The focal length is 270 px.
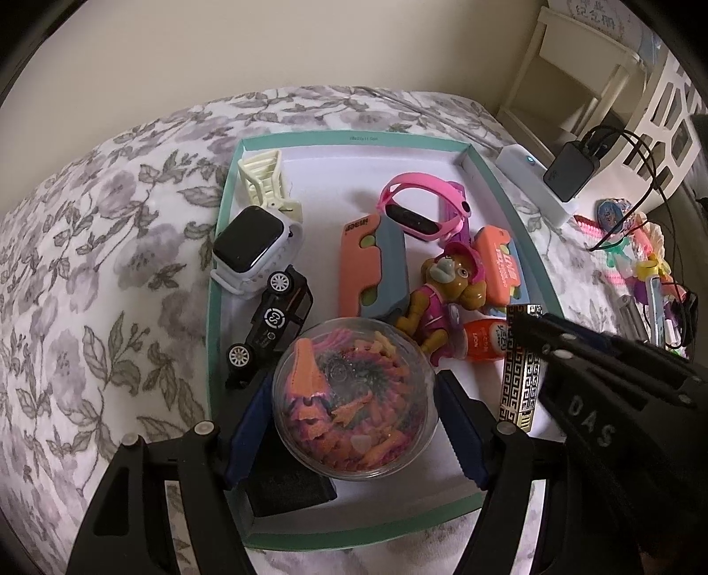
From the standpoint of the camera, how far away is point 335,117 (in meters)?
0.272

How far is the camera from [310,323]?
16.5cm

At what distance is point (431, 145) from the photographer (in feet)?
0.770

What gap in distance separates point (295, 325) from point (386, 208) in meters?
0.115

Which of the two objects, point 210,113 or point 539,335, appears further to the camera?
point 210,113

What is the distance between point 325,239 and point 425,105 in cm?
32.0

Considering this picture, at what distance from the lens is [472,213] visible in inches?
8.82

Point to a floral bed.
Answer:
(89, 265)

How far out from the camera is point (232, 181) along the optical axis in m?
0.180

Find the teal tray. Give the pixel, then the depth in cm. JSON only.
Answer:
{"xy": [214, 324], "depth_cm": 13.6}

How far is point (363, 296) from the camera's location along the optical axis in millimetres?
151

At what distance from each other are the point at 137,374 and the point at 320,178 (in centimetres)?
21.2

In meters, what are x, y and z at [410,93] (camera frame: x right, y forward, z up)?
(0.095, 0.338, 0.344)

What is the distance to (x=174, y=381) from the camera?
0.142 meters

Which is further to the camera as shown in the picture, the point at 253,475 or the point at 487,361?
the point at 487,361

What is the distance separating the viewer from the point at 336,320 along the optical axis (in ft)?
0.376

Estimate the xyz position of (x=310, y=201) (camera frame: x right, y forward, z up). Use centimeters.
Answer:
(-3.4, 20.6, 8.2)

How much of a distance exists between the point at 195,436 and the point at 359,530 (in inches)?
3.97

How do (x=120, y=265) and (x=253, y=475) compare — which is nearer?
(x=253, y=475)
